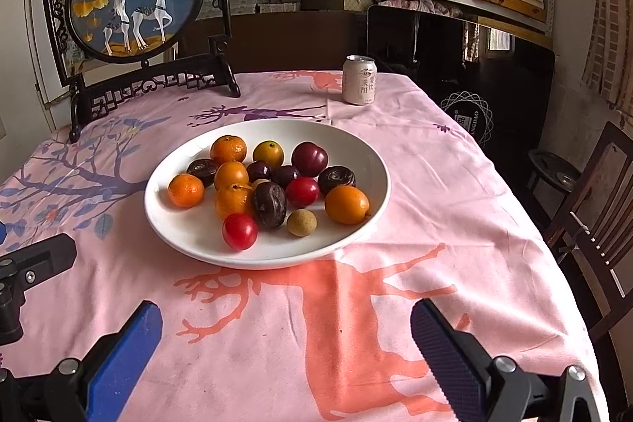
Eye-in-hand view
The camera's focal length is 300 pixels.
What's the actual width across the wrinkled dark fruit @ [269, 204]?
3.1 cm
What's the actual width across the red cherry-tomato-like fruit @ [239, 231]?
2.9 cm
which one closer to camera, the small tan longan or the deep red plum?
The small tan longan
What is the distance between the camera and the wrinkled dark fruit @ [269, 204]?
25.7 cm
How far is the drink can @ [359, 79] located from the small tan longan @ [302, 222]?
37.2 cm
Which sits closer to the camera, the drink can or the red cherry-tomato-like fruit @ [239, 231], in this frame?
The red cherry-tomato-like fruit
